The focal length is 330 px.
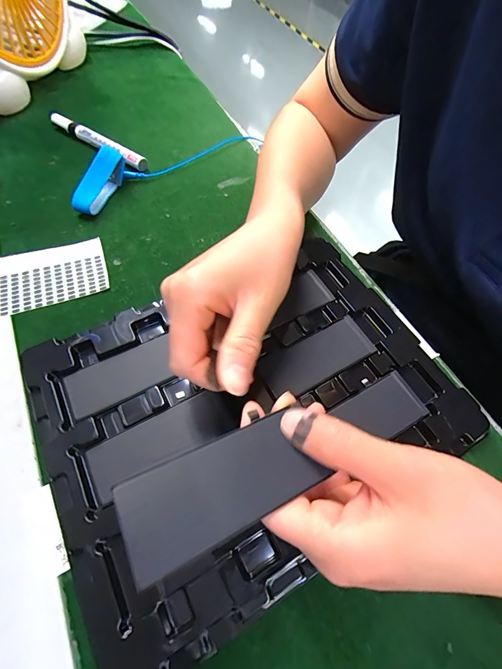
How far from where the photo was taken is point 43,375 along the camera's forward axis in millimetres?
240

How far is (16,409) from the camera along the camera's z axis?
234 mm

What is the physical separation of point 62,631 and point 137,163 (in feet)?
1.290

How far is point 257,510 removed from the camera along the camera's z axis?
0.142m

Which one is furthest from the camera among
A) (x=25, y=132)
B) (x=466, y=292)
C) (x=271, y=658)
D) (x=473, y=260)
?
(x=25, y=132)

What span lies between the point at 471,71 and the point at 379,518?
25.2cm

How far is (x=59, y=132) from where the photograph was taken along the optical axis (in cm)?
40.6

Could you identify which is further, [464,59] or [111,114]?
[111,114]

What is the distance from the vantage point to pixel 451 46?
0.631 ft

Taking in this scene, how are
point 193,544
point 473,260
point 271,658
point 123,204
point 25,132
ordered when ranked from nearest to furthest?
point 193,544
point 271,658
point 473,260
point 123,204
point 25,132

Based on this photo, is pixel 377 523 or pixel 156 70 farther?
pixel 156 70

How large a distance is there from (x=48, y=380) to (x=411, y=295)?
0.351m

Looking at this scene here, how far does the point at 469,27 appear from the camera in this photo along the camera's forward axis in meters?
0.179

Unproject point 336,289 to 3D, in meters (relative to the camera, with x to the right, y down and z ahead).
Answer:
(0.078, -0.040, 0.289)

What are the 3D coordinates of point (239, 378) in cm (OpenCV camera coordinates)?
(-0.5, 2.2, 17.1)

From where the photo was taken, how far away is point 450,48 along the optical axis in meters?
0.193

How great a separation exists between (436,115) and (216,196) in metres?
0.219

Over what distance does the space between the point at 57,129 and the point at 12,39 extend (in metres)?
0.171

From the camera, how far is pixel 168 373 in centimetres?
25.0

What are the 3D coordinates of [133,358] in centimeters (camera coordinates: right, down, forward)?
(-8.8, 1.8, 25.6)

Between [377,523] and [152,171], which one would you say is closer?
[377,523]

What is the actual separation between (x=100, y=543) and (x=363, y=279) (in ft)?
0.923

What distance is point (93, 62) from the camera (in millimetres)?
500
